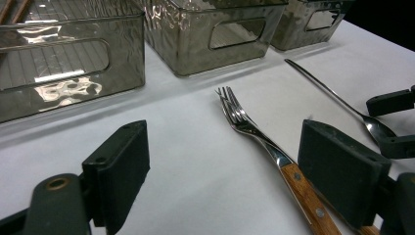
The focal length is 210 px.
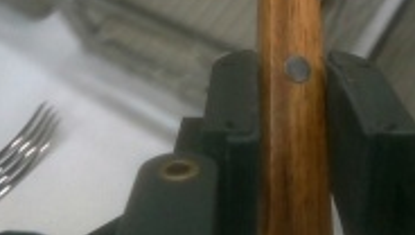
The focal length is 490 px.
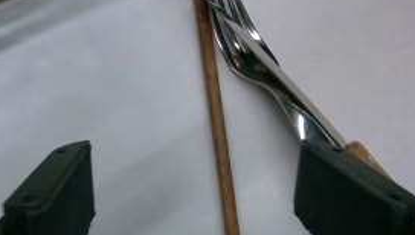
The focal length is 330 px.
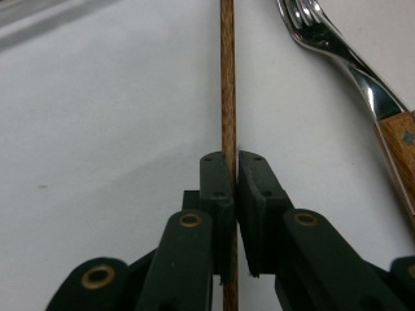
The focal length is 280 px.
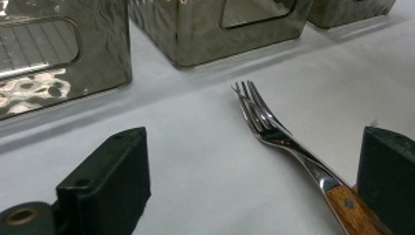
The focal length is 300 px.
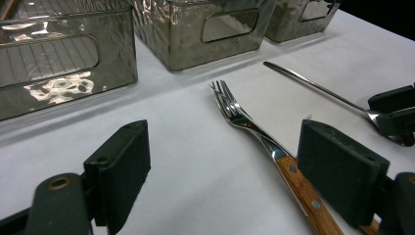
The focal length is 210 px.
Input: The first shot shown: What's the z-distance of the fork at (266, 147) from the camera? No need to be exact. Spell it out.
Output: Eighteen centimetres
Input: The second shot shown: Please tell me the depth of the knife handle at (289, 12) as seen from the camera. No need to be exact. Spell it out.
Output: Nine centimetres
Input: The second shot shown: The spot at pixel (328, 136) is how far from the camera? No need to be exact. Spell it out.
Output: Nine centimetres
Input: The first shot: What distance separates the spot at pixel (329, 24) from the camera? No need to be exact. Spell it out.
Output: Thirty-six centimetres
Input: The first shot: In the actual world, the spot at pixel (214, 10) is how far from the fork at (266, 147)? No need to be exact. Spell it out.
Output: Fourteen centimetres
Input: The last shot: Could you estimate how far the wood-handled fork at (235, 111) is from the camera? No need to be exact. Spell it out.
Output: Twenty-one centimetres
